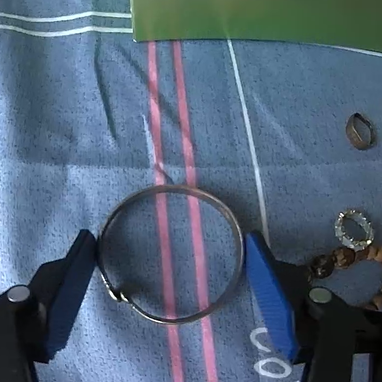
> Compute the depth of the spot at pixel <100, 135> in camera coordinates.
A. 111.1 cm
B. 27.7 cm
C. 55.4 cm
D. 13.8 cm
D
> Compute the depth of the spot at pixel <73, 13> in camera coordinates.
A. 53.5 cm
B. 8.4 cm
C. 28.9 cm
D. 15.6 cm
D
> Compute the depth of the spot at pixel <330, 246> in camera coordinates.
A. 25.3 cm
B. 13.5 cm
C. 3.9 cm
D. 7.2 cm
B
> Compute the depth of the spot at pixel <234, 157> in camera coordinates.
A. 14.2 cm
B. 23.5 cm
A
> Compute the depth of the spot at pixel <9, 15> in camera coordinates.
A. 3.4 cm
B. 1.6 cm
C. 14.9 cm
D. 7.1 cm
C
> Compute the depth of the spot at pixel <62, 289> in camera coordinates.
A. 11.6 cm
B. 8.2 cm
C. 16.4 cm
B
